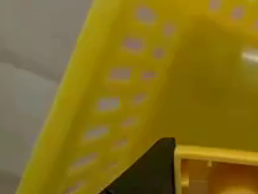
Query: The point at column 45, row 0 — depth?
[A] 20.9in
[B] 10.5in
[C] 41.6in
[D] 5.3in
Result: [D]
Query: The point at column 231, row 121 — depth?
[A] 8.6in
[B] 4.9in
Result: [B]
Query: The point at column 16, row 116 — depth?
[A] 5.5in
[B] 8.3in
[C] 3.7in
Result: [A]
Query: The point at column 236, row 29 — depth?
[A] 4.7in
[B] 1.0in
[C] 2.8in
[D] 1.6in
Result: [A]
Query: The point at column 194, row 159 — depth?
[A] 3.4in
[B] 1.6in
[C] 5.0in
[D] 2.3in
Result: [A]
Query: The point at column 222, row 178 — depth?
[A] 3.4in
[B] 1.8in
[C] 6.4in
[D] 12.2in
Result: [A]
